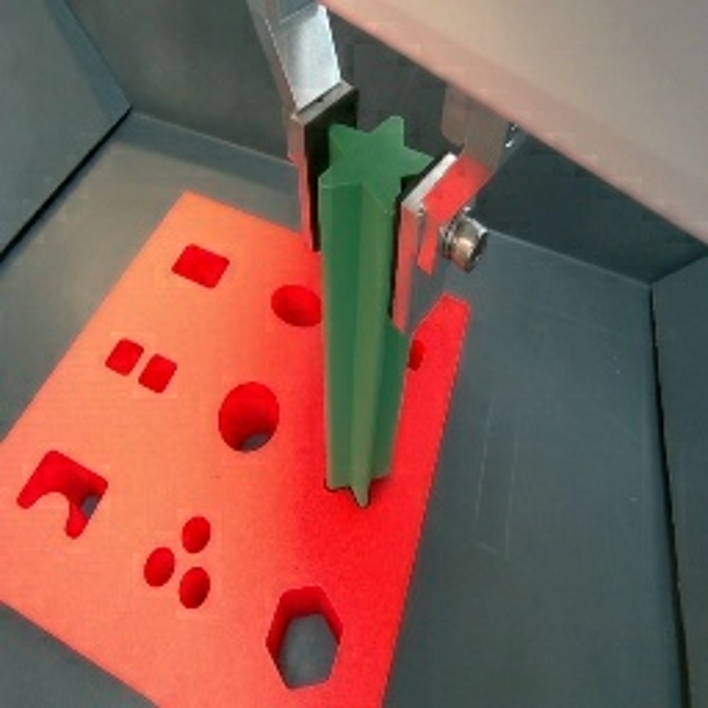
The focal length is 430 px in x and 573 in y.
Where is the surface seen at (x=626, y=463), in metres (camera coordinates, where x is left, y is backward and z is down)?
(-0.201, -0.306, 0.059)

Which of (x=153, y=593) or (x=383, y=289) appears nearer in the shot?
(x=383, y=289)

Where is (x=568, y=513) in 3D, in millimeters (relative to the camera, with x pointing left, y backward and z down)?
(-149, -288, 80)

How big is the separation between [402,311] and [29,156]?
1.376ft

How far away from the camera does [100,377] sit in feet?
0.858

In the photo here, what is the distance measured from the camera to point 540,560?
10.75 inches

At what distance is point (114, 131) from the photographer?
45.0 cm

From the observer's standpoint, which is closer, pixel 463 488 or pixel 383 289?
pixel 383 289

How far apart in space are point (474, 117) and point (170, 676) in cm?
20.8

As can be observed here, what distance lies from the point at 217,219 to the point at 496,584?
0.890ft

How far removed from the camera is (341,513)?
231 millimetres

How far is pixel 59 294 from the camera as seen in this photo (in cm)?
35.0

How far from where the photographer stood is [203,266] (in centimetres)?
31.9

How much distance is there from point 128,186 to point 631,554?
471 mm

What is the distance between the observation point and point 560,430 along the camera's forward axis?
0.316m

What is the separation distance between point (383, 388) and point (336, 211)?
6.2 centimetres

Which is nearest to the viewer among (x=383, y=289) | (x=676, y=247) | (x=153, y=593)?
(x=383, y=289)

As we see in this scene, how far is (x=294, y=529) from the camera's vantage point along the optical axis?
0.742 feet

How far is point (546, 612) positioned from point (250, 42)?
40.3cm

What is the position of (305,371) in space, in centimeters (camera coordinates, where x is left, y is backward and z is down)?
(2.5, -27.0, 0.9)

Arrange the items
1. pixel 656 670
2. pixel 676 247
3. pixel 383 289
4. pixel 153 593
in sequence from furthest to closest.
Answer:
pixel 676 247
pixel 656 670
pixel 153 593
pixel 383 289

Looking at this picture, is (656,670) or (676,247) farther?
(676,247)

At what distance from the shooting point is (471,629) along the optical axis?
0.832 feet
